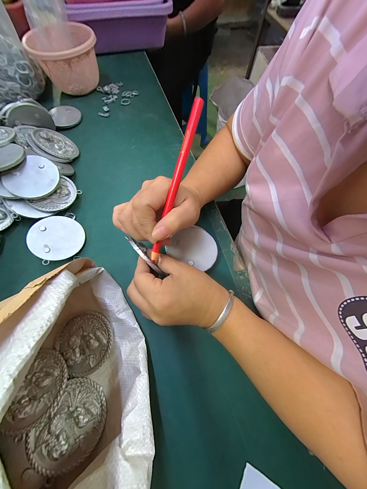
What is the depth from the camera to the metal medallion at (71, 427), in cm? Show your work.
Opposite edges: (102, 387), (35, 471)
Actual span across the line of sight ≈ 11.5 cm
Span in the image = √((102 - 35)² + (471 - 387)²) = 107 px
Focal length ≈ 170 px
Distance = focal length × actual span / span in the image = 170 × 11.5 / 107 = 18.3 cm
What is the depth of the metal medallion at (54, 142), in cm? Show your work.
Opposite edges: (31, 132), (78, 156)
Actual span across the line of sight ≈ 10.2 cm
Span in the image = √((78 - 31)² + (156 - 132)²) = 53 px
Distance = focal length × actual span / span in the image = 170 × 10.2 / 53 = 32.7 cm
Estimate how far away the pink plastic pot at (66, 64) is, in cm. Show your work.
Opposite edges: (21, 41), (96, 41)
Actual span across the line of sight ≈ 17.4 cm
Span in the image = 96 - 21 = 75 px
Distance = focal length × actual span / span in the image = 170 × 17.4 / 75 = 39.4 cm
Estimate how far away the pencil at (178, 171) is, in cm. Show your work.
Opposite edges: (200, 96), (152, 261)
Actual span across the line of sight ≈ 17.7 cm
Span in the image = √((200 - 152)² + (261 - 96)²) = 172 px
Distance = focal length × actual span / span in the image = 170 × 17.7 / 172 = 17.5 cm
